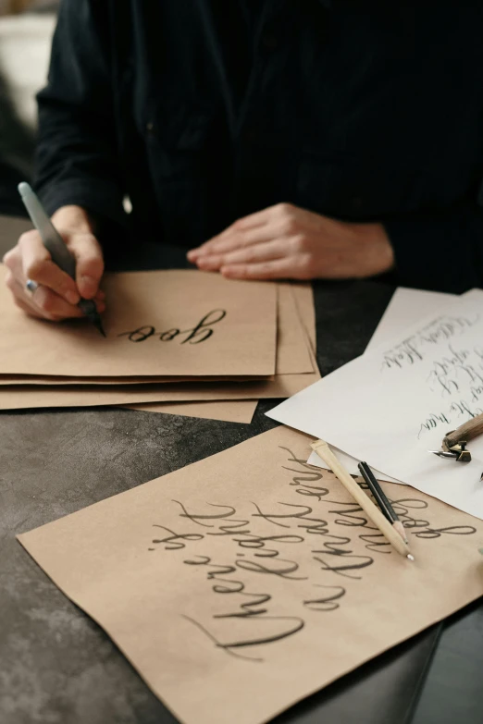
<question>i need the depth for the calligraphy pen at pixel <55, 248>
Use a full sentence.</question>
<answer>From the look of it, the calligraphy pen at pixel <55, 248> is 0.858 m from the camera.</answer>
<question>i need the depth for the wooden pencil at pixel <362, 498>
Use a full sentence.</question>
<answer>From the look of it, the wooden pencil at pixel <362, 498> is 0.676 m from the camera.</answer>
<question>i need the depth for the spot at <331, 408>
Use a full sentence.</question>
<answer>From the look of it, the spot at <331, 408> is 0.759 m from the camera.</answer>
